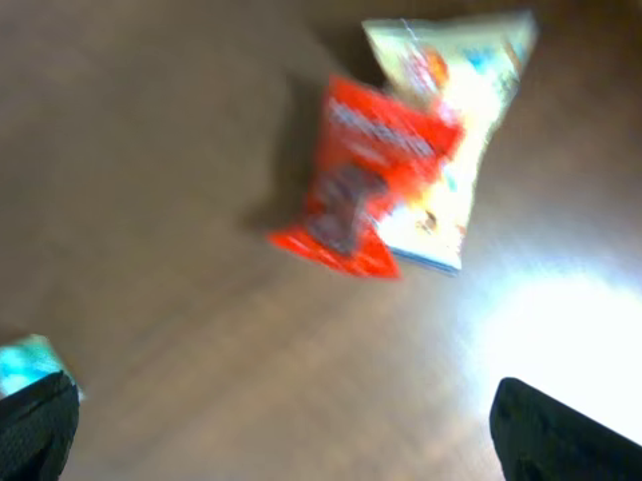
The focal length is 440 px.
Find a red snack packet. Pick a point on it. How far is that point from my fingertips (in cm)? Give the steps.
Where the fingertips would meet: at (281, 398), depth ~ 9.5 cm
Red snack packet: at (385, 144), depth ~ 34.1 cm
Forward = object depth - fingertip depth = 34.1 - 9.5 = 24.6 cm
Right of the fingertips ~ 8.1 cm
Down from the fingertips ~ -10.9 cm
Total distance = sqrt(forward**2 + right**2 + down**2) = sqrt(24.6**2 + 8.1**2 + (-10.9)**2) = 28.1 cm
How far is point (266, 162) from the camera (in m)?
0.417
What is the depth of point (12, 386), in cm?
38.2
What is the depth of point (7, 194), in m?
0.430
